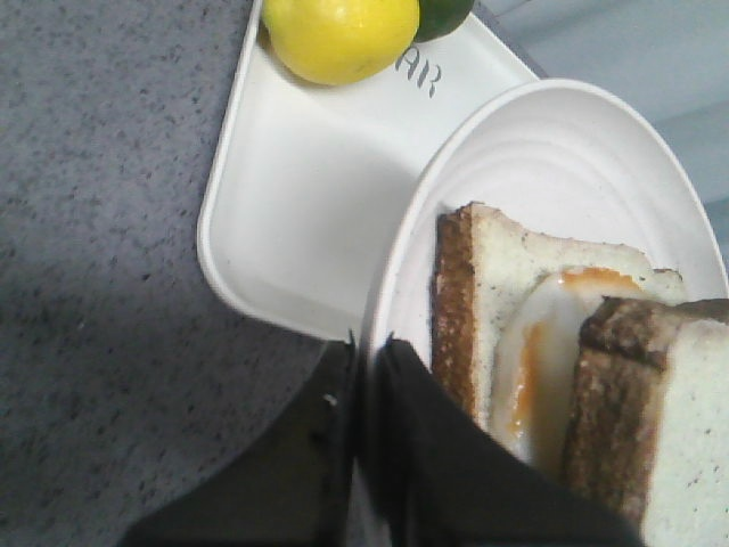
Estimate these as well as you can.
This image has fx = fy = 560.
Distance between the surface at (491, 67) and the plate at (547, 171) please 28.2 cm
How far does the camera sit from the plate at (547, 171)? 20.1 cm
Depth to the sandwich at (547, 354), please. 15.5 cm
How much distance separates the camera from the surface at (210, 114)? 25.9 cm
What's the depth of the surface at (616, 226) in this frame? 22.0 cm
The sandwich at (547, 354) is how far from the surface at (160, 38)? 21.0 cm
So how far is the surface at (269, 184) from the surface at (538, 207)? 13.3 cm
